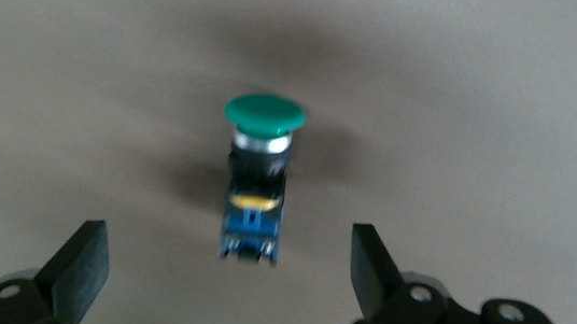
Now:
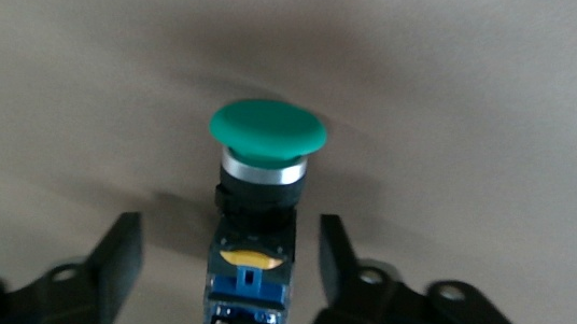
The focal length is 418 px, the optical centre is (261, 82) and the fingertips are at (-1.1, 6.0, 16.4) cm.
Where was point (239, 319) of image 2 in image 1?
[245, 250]
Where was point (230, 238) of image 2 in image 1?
[238, 189]
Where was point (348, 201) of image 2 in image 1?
[326, 157]
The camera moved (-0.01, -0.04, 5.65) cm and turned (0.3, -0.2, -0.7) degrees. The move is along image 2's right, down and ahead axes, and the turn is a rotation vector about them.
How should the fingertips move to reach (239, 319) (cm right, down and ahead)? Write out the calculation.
Match in image 1: (245, 250)
Lens distortion: small
With the camera's turn undone = (245, 250) rotated by (-0.3, 0.2, 0.7) degrees = (244, 252)
Parallax in y = 252 - 319 = -67 px
Pixels from centre = 252 - 82 = 170 px
Depth = (focal length · move down - pixels from centre · move ahead) / parallax = (418 · (-0.04) - 170 · 5.65) / (-67) = (-16.72 - 960.5) / (-67) = -977.22 / (-67) = 14.6 cm
Right of the camera = (x - centre x) · depth / focal length = (239 - 261) · 14.6 / 418 = -0.8 cm
Down from the camera = (y - centre y) · depth / focal length = (319 - 82) · 14.6 / 418 = 8.3 cm
Offset = (right, down, depth) - fingertips = (-0.8, 8.3, 14.6) - (-1.1, 6.0, 16.4) = (0.3, 2.3, -1.8) cm
Between the fingers? no
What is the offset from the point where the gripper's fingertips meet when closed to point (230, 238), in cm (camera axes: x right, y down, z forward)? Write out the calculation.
Match in image 1: (238, 189)
Lens distortion: small
With the camera's turn undone = (238, 189) rotated by (-0.3, 0.2, 0.7) degrees = (238, 191)
Parallax in y = 191 - 238 = -47 px
Pixels from centre = 191 - 82 = 109 px
Depth = (focal length · move down - pixels from centre · move ahead) / parallax = (418 · (-0.04) - 109 · 5.65) / (-47) = (-16.72 - 615.85) / (-47) = -632.57 / (-47) = 13.5 cm
Right of the camera = (x - centre x) · depth / focal length = (230 - 261) · 13.5 / 418 = -1.0 cm
Down from the camera = (y - centre y) · depth / focal length = (238 - 82) · 13.5 / 418 = 5.0 cm
Offset = (right, down, depth) - fingertips = (-1.0, 5.0, 13.5) - (-1.1, 6.0, 16.4) = (0.1, -1.0, -2.9) cm
Between the fingers? maybe
